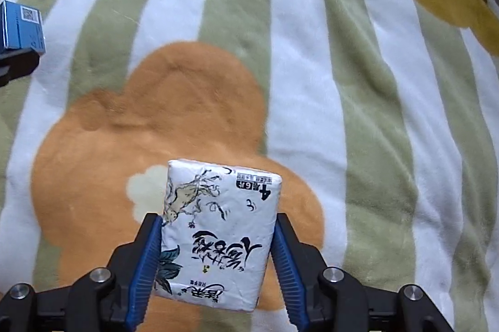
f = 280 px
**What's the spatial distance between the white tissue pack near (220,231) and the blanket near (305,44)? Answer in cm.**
19.1 centimetres

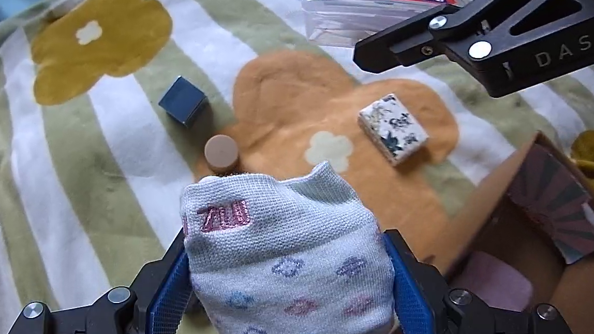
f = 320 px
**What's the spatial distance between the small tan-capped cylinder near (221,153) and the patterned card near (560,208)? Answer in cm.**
35.1 centimetres

